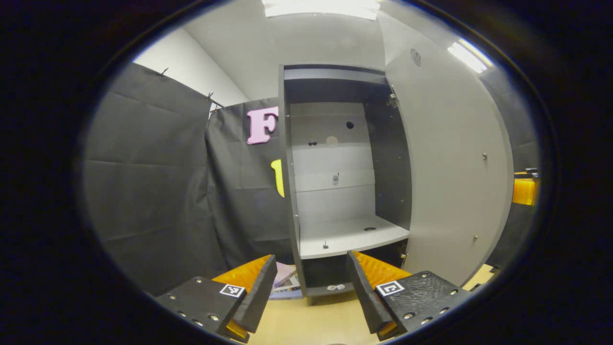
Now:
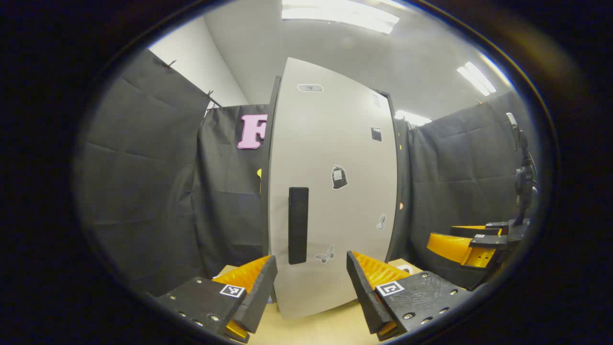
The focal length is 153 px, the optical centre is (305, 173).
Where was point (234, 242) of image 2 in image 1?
[256, 239]
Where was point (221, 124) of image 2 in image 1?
[228, 123]
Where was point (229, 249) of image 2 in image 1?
[252, 247]
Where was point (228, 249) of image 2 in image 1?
[251, 246]
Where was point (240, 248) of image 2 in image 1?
[263, 244]
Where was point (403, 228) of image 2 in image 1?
hidden
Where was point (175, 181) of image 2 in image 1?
[189, 185]
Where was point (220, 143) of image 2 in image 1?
[229, 142]
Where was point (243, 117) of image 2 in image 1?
[248, 113]
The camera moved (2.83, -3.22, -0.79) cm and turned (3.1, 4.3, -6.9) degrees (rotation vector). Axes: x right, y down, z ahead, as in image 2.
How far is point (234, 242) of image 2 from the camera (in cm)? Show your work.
In image 1: (256, 239)
Lens distortion: too large to triangulate
Estimated depth ≈ 93.5 cm
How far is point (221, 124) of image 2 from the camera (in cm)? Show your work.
In image 1: (228, 123)
Lens distortion: too large to triangulate
Estimated depth ≈ 111.1 cm
